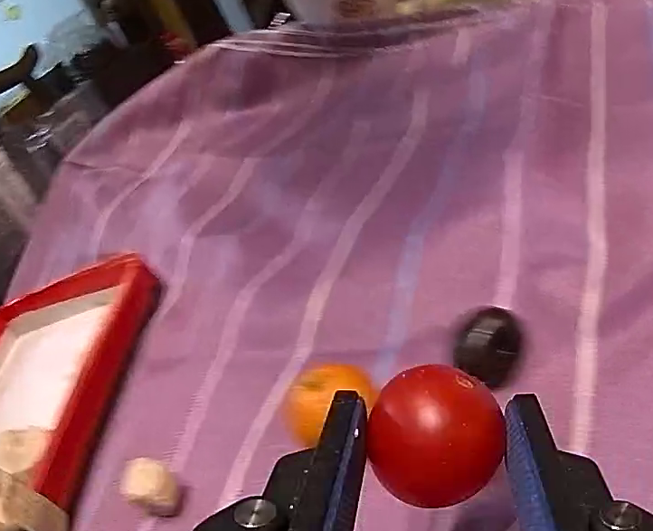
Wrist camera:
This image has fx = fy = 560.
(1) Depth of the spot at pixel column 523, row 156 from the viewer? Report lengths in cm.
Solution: I'd estimate 25 centimeters.
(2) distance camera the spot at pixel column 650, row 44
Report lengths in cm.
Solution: Roughly 31 centimeters from the viewpoint.
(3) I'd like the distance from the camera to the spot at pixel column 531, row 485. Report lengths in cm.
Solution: That's 9 centimeters.
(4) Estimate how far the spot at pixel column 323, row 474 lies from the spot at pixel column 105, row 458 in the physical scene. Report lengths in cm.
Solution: roughly 21 centimeters
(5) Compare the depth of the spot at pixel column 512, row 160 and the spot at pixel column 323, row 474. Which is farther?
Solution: The farther one is the spot at pixel column 512, row 160.
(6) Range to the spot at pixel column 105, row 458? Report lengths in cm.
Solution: 26 centimeters or so.
